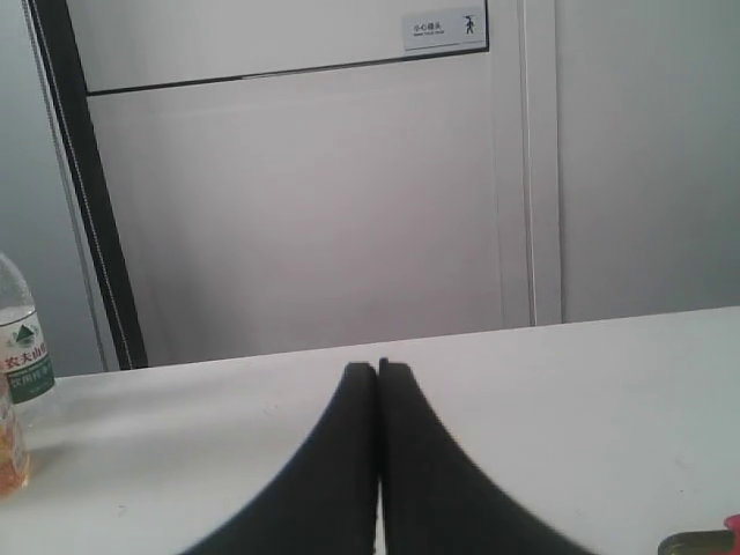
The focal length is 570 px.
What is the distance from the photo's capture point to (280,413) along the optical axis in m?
0.620

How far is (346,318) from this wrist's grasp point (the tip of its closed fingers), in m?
0.969

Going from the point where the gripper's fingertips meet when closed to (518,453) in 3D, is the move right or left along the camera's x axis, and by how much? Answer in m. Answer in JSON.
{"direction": "right", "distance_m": 0.129}

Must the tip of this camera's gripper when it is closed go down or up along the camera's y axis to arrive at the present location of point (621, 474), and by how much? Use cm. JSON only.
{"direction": "down", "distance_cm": 14.5}

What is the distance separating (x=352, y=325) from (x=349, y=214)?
0.706ft

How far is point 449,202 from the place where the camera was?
40.58 inches

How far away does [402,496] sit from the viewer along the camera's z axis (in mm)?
71

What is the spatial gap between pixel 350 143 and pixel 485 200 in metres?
0.263

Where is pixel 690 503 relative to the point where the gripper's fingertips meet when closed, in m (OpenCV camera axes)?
(0.232, 0.151, 0.297)

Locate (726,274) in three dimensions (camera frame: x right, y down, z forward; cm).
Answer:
(66.5, 4.3, 106.7)

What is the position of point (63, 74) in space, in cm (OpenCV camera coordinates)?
(-48.8, -28.3, 91.8)

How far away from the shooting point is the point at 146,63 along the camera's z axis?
3.141 ft

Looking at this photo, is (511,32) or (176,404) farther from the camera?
(511,32)

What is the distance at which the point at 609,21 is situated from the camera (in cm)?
94.7

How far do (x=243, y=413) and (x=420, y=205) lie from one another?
0.533 m

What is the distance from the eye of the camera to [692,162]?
39.78 inches

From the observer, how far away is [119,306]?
1.029 meters

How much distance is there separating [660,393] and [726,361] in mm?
107

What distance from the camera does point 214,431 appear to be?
0.597 m

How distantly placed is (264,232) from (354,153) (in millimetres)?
220

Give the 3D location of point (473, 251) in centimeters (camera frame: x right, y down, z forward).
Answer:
(19.5, 0.0, 105.4)

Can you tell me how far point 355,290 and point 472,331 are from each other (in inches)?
9.35

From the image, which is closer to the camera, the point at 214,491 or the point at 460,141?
the point at 214,491

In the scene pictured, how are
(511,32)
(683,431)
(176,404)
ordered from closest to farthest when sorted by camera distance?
(683,431) < (176,404) < (511,32)

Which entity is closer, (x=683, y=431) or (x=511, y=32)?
(x=683, y=431)

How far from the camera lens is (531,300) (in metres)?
1.080

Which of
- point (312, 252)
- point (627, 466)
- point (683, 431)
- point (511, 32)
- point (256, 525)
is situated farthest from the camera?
point (312, 252)
